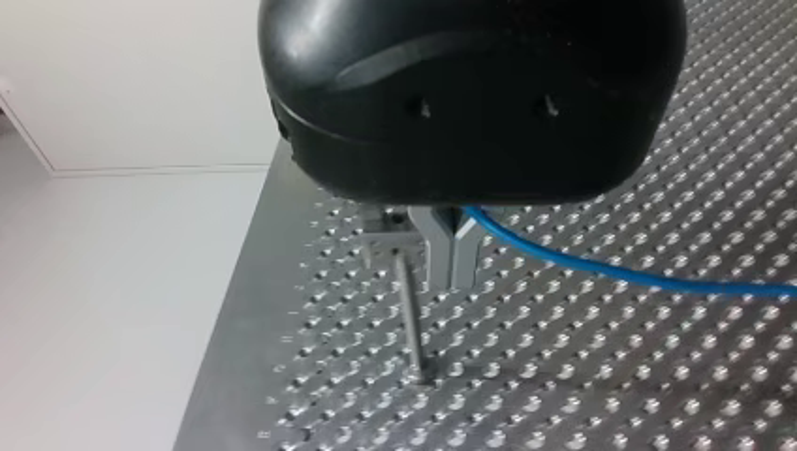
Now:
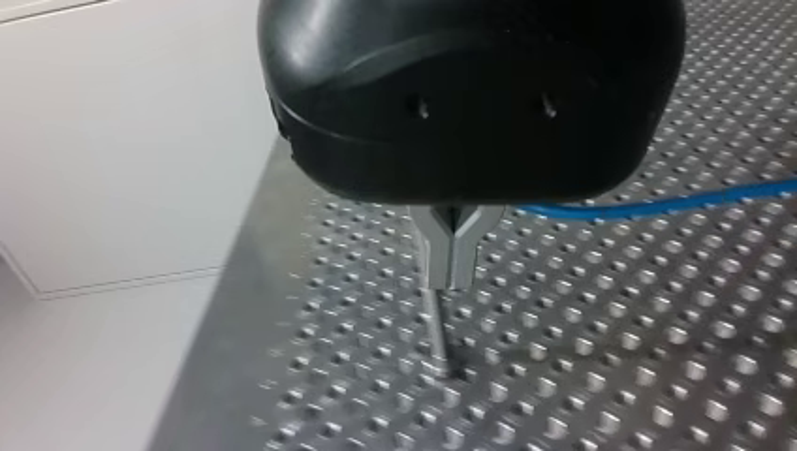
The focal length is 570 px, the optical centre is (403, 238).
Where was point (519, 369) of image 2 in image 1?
[478, 383]
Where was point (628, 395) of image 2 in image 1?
[556, 420]
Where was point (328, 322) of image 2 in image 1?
[328, 316]
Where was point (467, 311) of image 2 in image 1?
[442, 323]
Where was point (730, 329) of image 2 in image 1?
[648, 371]
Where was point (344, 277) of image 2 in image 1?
[344, 273]
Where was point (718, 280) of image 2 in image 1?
[651, 324]
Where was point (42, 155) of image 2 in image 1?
[55, 38]
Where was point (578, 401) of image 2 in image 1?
[517, 417]
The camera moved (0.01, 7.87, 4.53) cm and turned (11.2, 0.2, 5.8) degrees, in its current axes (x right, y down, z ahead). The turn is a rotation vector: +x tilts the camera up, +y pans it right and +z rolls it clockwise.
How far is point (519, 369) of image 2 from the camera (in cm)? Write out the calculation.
Same point in image 1: (478, 383)
Lens distortion: small
Corrected for the turn = (478, 383) rotated by (-11.2, -0.2, -5.8) degrees = (502, 500)
Shift in y = 500 - 369 = 131 px
Pixels from centre = 500 - 238 = 262 px
Depth = (focal length * move down - pixels from centre * move ahead) / shift = (570 * 7.87 - 262 * 4.53) / 131 = (4485.9 - 1186.86) / 131 = 3299.04 / 131 = 25.2 cm
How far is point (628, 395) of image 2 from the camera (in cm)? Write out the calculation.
Same point in image 1: (556, 420)
Lens distortion: small
Corrected for the turn = (556, 420) rotated by (-11.2, -0.2, -5.8) degrees = (592, 534)
Shift in y = 534 - 395 = 139 px
Pixels from centre = 534 - 238 = 296 px
Depth = (focal length * move down - pixels from centre * move ahead) / shift = (570 * 7.87 - 296 * 4.53) / 139 = (4485.9 - 1340.88) / 139 = 3145.02 / 139 = 22.6 cm
